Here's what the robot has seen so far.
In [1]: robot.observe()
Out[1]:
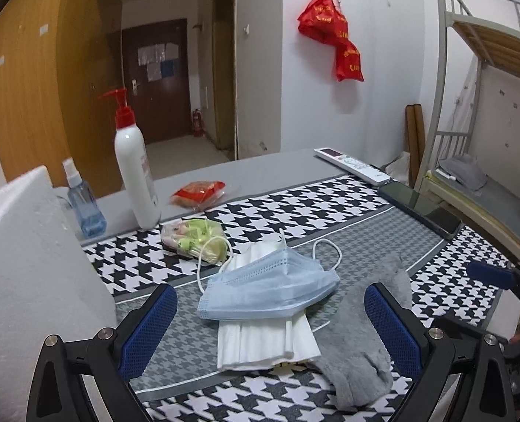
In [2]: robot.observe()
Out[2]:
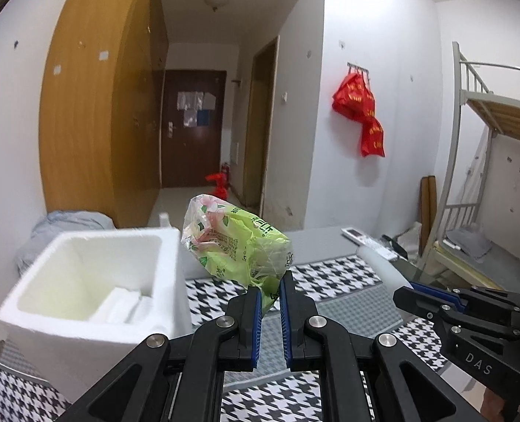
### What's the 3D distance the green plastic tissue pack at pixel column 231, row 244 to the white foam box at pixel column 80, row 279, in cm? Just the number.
25.9

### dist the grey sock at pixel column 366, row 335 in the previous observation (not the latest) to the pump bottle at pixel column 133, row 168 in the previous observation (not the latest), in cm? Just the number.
31.8

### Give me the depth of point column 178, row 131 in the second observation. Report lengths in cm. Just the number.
348.9

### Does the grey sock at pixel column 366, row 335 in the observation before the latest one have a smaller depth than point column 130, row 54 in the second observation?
yes

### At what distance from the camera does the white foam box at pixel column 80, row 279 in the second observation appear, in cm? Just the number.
22.3

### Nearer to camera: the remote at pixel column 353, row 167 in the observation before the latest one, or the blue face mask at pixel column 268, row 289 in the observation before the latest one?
blue face mask

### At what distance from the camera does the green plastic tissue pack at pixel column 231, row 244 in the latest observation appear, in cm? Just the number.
11.8

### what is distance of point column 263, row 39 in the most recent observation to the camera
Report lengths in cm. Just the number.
216.4

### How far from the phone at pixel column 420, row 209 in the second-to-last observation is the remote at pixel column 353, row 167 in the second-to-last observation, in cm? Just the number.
16.6

